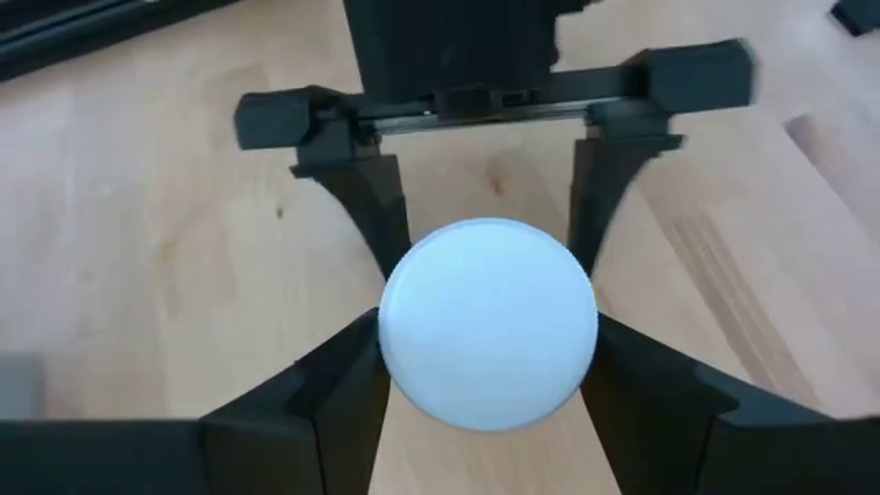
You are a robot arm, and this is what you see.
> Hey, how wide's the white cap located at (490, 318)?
4.3 centimetres
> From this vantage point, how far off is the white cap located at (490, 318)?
8.9 centimetres
